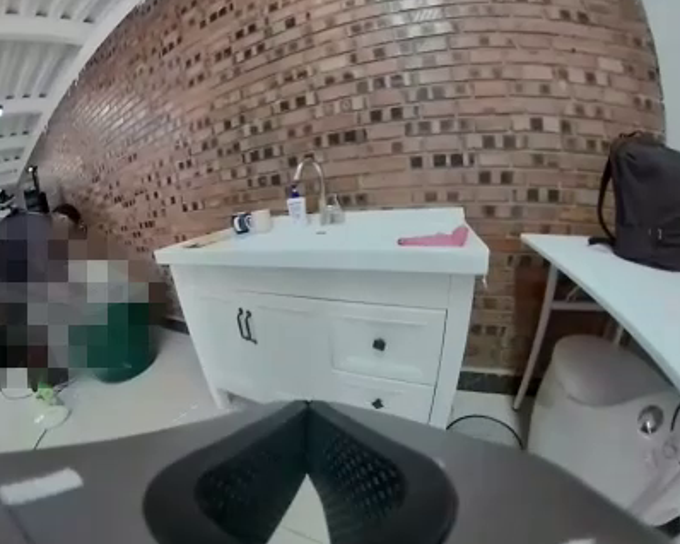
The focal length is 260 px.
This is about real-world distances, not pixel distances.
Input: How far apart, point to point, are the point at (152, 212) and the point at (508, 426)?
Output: 229.8 cm
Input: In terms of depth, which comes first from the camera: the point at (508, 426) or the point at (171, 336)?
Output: The point at (508, 426)
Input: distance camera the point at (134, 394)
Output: 118.8 cm
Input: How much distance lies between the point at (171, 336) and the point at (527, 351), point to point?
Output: 237.1 cm
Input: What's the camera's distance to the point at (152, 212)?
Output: 146.0 cm
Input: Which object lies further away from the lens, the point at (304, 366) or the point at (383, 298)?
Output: The point at (304, 366)
